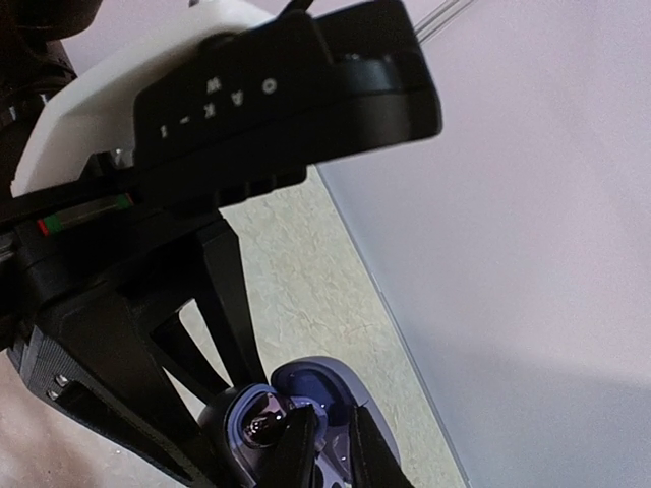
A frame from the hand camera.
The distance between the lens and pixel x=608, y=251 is 45.0 centimetres.
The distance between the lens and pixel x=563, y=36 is 45.9 centimetres.
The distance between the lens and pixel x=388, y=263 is 71.8 centimetres.
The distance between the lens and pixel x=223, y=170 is 4.8 centimetres.
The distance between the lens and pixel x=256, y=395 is 9.1 centimetres.
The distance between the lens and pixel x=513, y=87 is 53.5 centimetres.
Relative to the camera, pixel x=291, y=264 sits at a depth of 55.7 centimetres.
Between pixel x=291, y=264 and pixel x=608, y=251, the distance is 54.2 centimetres.
